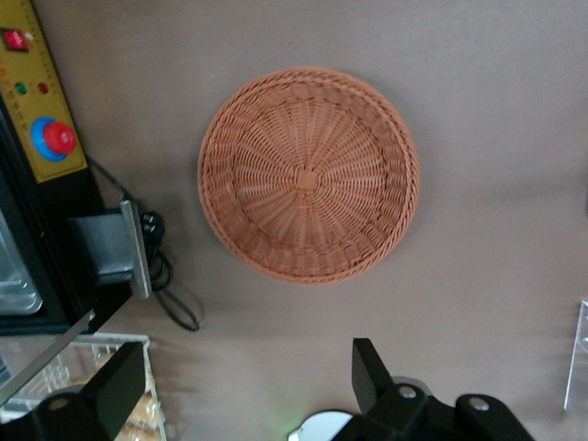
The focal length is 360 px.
depth to the basket at pixel 310,174 (centimeters) = 51
the spot at pixel 441,105 or the spot at pixel 553,402 farther away = spot at pixel 553,402
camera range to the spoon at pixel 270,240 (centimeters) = not in frame
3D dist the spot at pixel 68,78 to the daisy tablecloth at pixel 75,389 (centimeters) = not in view
